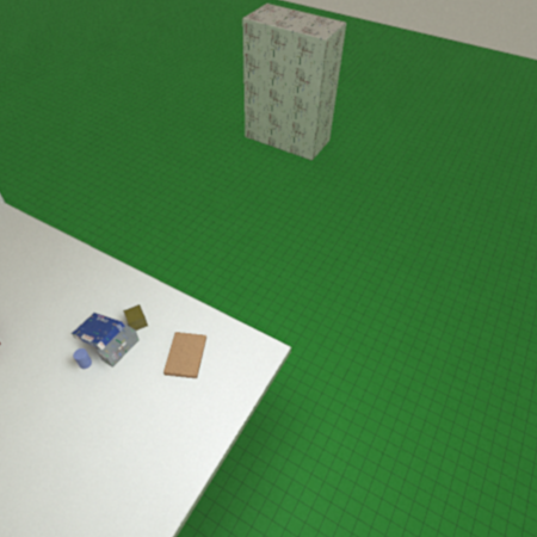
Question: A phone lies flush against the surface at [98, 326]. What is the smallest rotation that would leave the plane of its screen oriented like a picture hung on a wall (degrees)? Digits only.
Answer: 66

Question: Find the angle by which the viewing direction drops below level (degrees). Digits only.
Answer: 49

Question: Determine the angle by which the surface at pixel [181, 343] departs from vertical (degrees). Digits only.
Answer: 90

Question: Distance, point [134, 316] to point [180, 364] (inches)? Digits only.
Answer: 6.8

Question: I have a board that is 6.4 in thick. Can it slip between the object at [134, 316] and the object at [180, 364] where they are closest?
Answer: Nope

